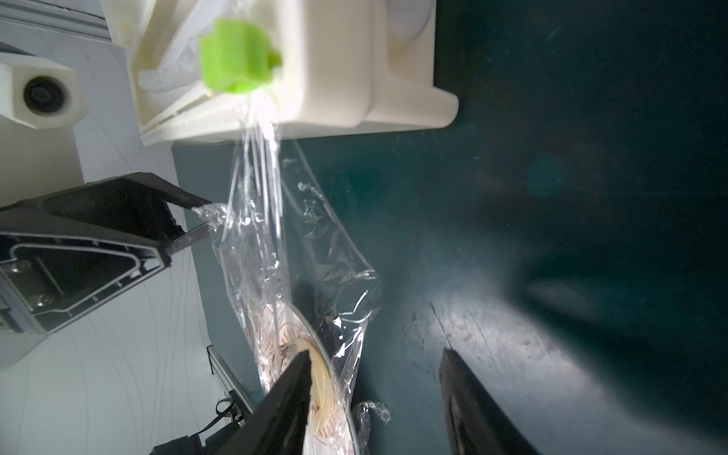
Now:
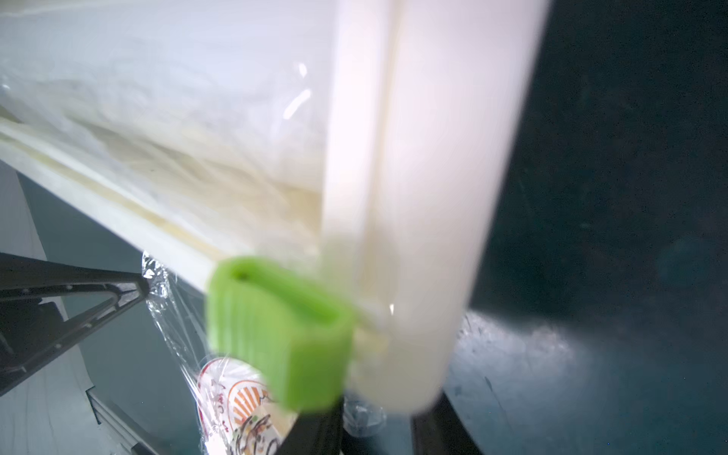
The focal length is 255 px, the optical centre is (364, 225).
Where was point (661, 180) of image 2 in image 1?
[519, 114]
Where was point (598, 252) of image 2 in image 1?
[488, 181]
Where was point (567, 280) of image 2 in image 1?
[471, 208]
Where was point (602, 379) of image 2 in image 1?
[507, 294]
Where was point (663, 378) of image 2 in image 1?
[549, 286]
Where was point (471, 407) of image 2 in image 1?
[422, 334]
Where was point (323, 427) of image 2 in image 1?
on the gripper
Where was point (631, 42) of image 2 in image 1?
[483, 17]
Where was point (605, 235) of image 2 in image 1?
[490, 166]
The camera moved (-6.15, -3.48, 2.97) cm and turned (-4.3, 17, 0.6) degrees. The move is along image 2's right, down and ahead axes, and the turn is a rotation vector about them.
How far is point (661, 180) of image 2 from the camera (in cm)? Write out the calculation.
Match in image 1: (519, 114)
Lens distortion: small
Without the rotation = (519, 114) rotated by (4.3, -17, -0.6) degrees = (431, 104)
Parallax in x = 431 - 661 = -230 px
Pixels from centre = 431 - 364 = 67 px
Depth = (focal length × move right - pixels from centre × move ahead) / parallax = (255 × (-6.15) - 67 × 2.97) / (-230) = (-1568.25 - 198.99) / (-230) = -1767.24 / (-230) = 7.7 cm
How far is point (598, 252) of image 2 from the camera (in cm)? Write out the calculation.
Match in image 1: (488, 181)
Lens distortion: small
Without the rotation = (488, 181) rotated by (4.3, -17, -0.6) degrees = (405, 165)
Parallax in x = 405 - 598 = -193 px
Pixels from centre = 405 - 364 = 41 px
Depth = (focal length × move right - pixels from centre × move ahead) / parallax = (255 × (-6.15) - 41 × 2.97) / (-193) = (-1568.25 - 121.77) / (-193) = -1690.02 / (-193) = 8.8 cm
